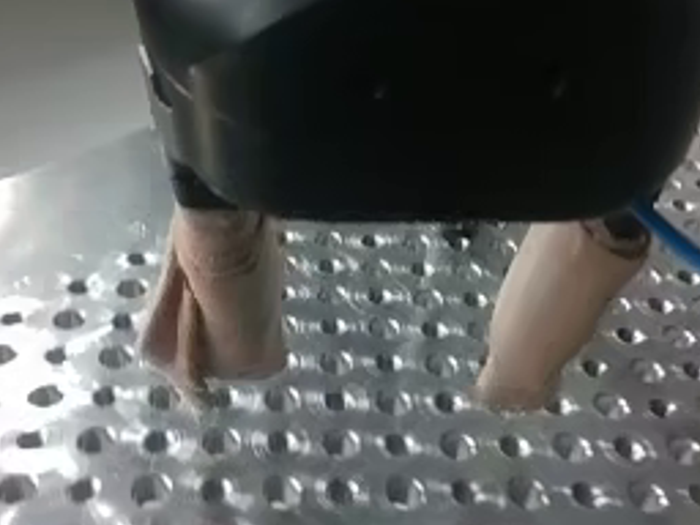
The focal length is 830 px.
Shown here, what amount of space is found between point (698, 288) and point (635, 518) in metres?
0.098

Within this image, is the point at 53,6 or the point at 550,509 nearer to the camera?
the point at 550,509

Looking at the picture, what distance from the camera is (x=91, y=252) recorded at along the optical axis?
0.247 m

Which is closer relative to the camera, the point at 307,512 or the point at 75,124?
the point at 307,512

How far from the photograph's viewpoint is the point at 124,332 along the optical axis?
0.221 m

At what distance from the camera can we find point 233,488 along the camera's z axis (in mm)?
184

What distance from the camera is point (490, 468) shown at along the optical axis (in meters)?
0.195

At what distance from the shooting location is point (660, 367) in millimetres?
228

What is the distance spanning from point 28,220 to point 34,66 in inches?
68.91

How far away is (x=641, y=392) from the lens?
220 mm

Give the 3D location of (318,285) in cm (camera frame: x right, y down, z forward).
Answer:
(-0.9, 0.7, 24.4)

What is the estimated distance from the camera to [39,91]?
1768mm

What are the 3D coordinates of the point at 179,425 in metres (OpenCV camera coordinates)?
(-0.041, 0.039, 0.198)

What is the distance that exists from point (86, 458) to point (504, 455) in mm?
98

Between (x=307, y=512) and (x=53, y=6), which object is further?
(x=53, y=6)

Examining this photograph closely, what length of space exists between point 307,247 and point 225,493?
3.76 inches

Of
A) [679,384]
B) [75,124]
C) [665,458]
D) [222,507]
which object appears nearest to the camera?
[222,507]

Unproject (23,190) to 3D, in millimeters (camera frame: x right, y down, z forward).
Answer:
(-106, -23, 270)

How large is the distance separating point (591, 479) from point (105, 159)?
7.50 inches

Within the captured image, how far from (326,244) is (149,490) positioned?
104 mm

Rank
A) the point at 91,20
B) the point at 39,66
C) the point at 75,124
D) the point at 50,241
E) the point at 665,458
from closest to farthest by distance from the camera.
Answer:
the point at 665,458 < the point at 50,241 < the point at 75,124 < the point at 39,66 < the point at 91,20

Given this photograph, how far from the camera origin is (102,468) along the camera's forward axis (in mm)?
185

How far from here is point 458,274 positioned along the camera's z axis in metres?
0.255
